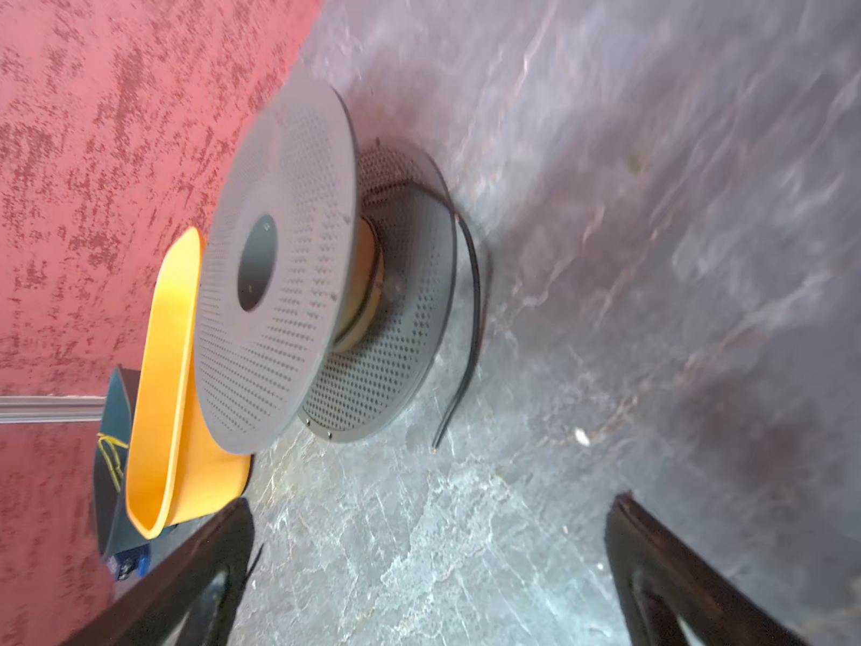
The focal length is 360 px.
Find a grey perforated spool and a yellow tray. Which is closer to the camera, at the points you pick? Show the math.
Grey perforated spool: pixel (367, 380), depth: about 22.8 cm
Yellow tray: pixel (184, 476), depth: about 27.4 cm
Compare the depths: 22.8 < 27.4
Answer: grey perforated spool
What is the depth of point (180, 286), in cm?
41.1
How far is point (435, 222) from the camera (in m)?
0.207
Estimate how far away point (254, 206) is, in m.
0.226
